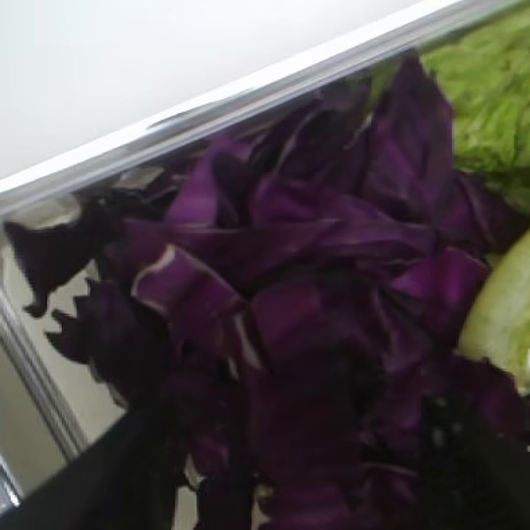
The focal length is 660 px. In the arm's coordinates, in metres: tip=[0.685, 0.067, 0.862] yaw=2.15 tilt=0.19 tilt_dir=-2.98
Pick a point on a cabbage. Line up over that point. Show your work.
Cabbage: pixel (306, 297)
Going straight down, the gripper lands at: (288, 395)
Gap right in the picture ≈ 0.003 m
Gap up in the picture ≈ 0.023 m
Picture right, in the arm's axes = (cos(yaw), sin(yaw)) = (cos(2.15), sin(2.15)) = (-0.547, 0.837)
Picture up, in the arm's axes = (-sin(yaw), cos(yaw)) = (-0.837, -0.547)
Move = gap right · picture right + gap up · picture up = 0.003 · (-0.547, 0.837) + 0.023 · (-0.837, -0.547) = (-0.021, -0.010) m
Goal = tip + move = (0.685, 0.067) + (-0.021, -0.010) = (0.664, 0.057) m
Distance to move = √((-0.021)² + (-0.010)²) = 0.023 m
Lined up before the move (within 0.02 m)? 0.023 ≥ 0.02, so no
